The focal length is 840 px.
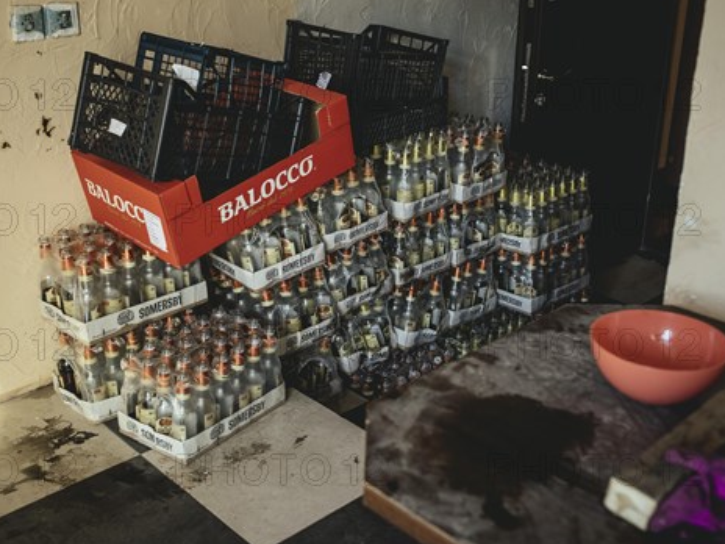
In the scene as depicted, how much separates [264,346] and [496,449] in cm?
148

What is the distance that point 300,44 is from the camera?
131 inches

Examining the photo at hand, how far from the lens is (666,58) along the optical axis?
4788 mm

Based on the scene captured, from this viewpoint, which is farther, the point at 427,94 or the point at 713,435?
the point at 427,94

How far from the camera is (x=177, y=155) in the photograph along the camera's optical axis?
8.51 ft

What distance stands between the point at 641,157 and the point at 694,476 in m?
3.91

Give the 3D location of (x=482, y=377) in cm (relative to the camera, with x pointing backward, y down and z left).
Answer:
(-179, 22, -25)

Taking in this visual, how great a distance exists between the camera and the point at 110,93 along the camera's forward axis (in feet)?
9.02

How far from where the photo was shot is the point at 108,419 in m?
3.02

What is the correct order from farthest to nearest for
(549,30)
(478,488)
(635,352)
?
(549,30) > (635,352) > (478,488)

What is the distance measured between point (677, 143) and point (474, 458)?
180 inches

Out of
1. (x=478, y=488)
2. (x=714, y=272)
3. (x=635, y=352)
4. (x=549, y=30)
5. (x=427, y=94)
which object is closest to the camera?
(x=478, y=488)

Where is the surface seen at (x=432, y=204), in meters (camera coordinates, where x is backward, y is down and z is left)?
(-3.42, -0.28, -0.28)

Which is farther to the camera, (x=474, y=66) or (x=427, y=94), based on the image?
(x=474, y=66)

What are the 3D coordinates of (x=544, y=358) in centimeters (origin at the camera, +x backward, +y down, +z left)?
(-185, 19, -40)

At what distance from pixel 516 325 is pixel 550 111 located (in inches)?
53.7

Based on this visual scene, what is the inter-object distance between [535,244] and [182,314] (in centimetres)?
152

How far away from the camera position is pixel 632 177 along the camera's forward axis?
499cm

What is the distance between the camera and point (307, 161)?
9.60ft

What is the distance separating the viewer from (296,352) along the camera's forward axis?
3302 mm

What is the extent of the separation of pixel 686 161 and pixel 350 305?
140 centimetres

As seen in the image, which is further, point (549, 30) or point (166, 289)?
point (549, 30)

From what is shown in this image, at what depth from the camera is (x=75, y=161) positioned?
292 centimetres
